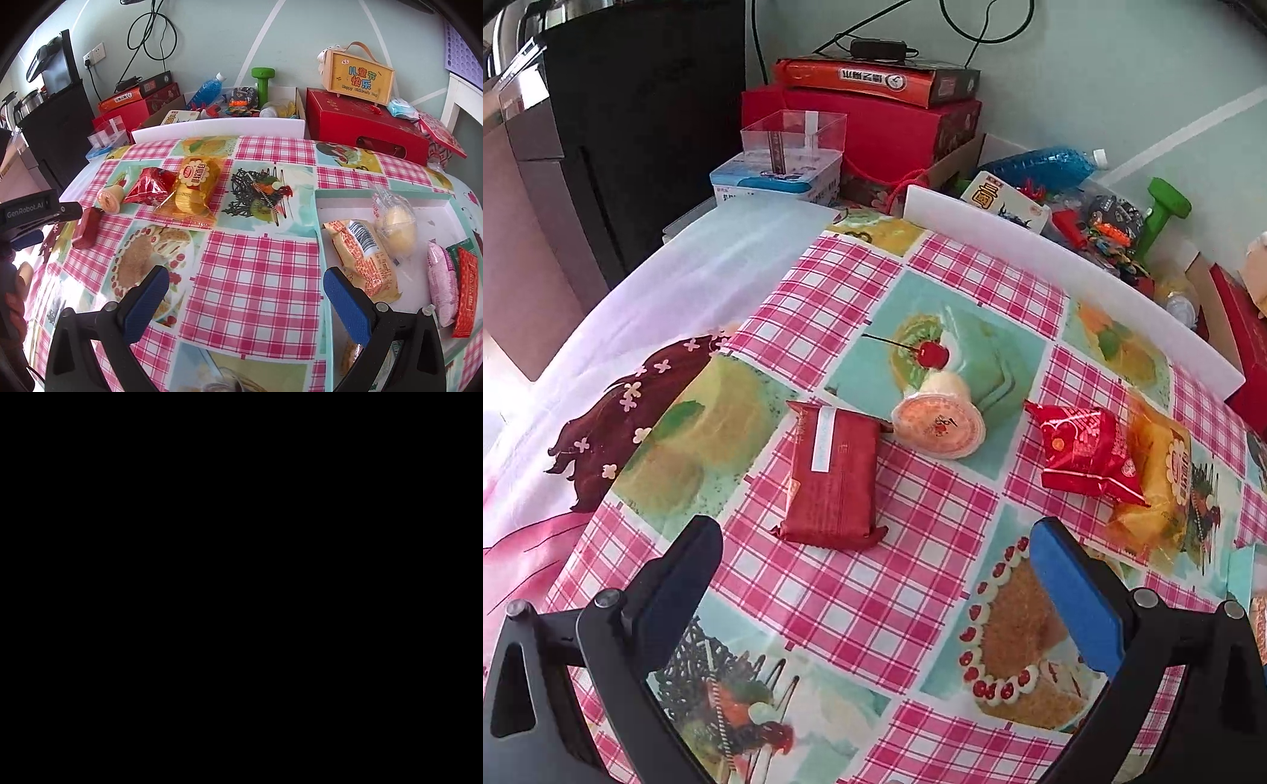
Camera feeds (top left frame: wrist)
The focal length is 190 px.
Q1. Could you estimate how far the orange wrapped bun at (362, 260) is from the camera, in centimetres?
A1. It's about 13.5 centimetres away.

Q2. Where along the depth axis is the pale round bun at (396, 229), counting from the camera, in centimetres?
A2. It's about 14.3 centimetres away.

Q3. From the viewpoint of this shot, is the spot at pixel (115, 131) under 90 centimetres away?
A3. Yes.

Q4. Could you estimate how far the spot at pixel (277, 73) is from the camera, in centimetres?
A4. 46.7 centimetres from the camera.

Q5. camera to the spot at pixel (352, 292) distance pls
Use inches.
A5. 2.9 inches or so.

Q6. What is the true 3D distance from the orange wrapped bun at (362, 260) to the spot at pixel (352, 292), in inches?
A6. Looks like 3.1 inches.

